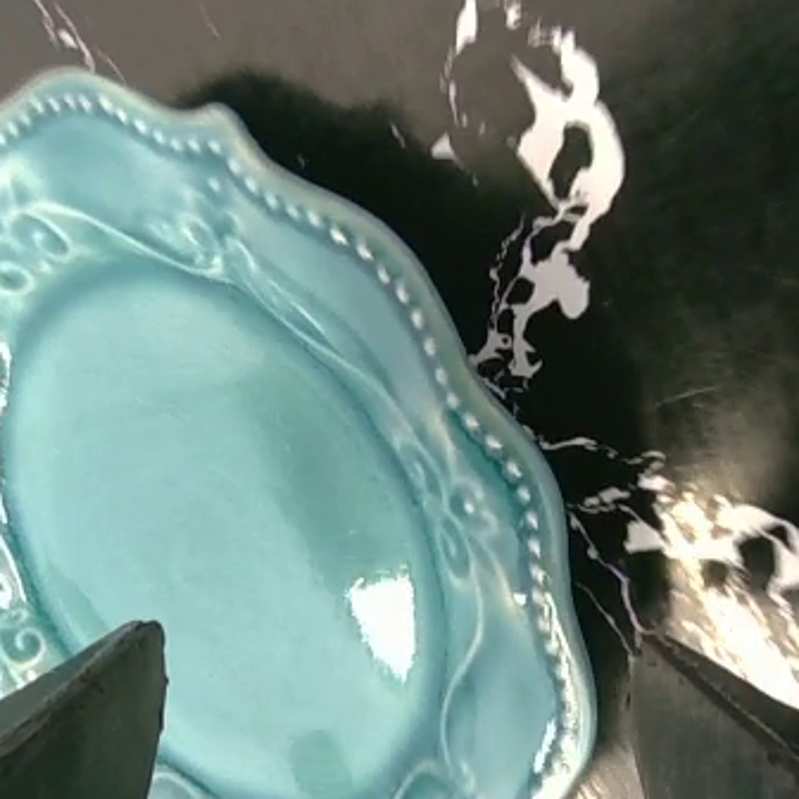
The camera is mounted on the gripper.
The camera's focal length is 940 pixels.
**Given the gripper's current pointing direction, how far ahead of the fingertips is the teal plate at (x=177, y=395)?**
Depth-wise, along the approach, the teal plate at (x=177, y=395) lies in front of the fingers by 7.0 cm.

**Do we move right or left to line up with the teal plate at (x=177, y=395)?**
With respect to the fingers, the teal plate at (x=177, y=395) is located on the left.

